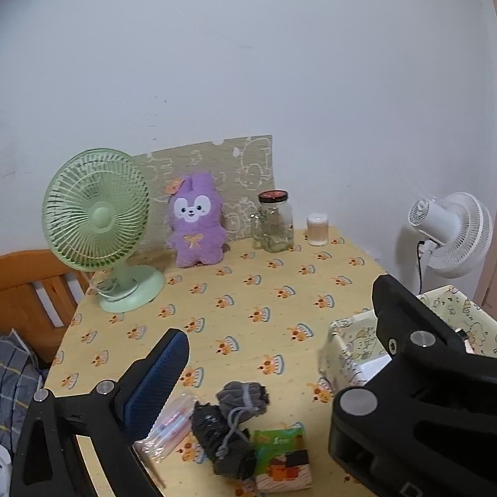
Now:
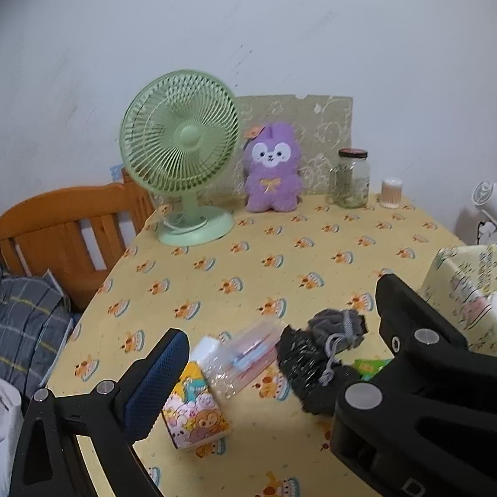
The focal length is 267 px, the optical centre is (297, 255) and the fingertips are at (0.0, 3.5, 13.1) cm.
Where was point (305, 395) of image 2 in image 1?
[215, 461]
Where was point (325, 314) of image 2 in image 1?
[229, 388]
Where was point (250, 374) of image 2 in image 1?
[174, 441]
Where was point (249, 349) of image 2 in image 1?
[170, 421]
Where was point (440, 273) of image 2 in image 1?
[332, 346]
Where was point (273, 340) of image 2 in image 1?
[188, 412]
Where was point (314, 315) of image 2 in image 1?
[222, 387]
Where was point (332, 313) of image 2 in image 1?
[235, 387]
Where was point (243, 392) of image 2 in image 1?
[170, 456]
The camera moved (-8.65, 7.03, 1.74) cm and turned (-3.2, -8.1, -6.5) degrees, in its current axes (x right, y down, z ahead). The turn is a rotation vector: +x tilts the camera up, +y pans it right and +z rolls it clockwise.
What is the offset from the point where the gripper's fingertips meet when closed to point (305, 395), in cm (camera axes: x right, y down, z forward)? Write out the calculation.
In image 1: (215, 461)
Lens distortion: too large to triangulate
Depth by eye ~ 21.3 cm
Right of the camera ~ 0.7 cm
Down from the camera ~ 12.4 cm
Offset = (right, down, depth) - fingertips = (0.7, 12.4, 21.3) - (0.0, 3.5, 13.1) = (0.7, 8.9, 8.2) cm
If I closed now, would that point be between the fingertips? no
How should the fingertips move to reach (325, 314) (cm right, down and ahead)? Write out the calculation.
In image 1: (229, 388)
Lens distortion: too large to triangulate
Depth by eye ~ 28.6 cm
Right of the camera ~ 3.1 cm
Down from the camera ~ 6.5 cm
Offset = (right, down, depth) - fingertips = (3.1, 6.5, 28.6) - (0.0, 3.5, 13.1) = (3.1, 3.0, 15.5) cm
If I closed now, would that point be between the fingertips? no
